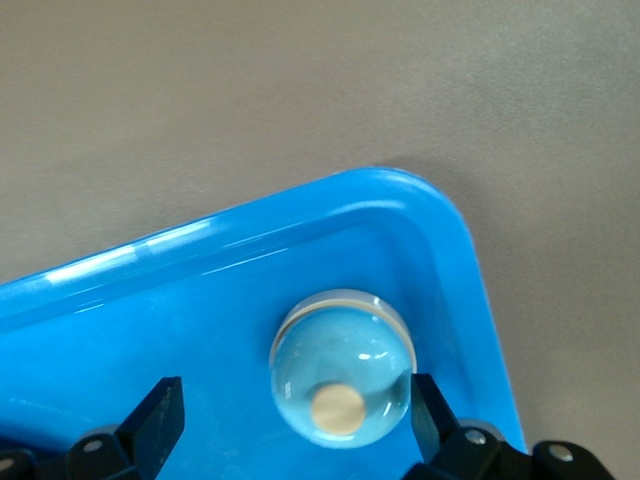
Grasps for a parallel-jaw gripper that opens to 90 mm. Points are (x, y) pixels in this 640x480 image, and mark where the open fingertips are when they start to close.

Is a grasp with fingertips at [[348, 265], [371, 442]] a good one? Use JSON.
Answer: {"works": true}

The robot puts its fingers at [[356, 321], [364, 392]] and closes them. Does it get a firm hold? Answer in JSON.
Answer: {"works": false, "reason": "too_narrow"}

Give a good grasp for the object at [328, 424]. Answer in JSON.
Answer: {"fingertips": [[254, 344], [440, 369]]}

